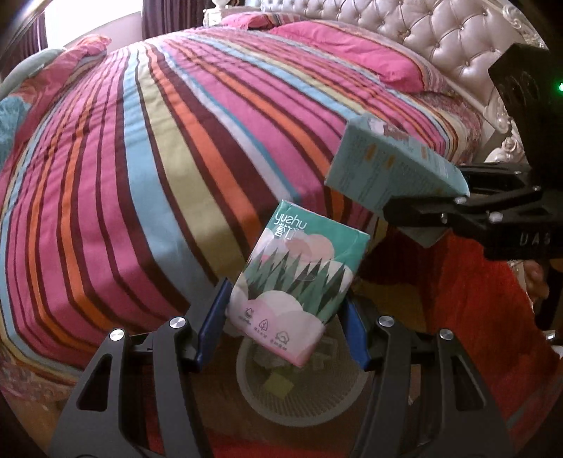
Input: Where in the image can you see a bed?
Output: column 176, row 159
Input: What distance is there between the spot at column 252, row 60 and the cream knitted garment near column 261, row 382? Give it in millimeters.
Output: I can't tell, because I don't see any cream knitted garment.
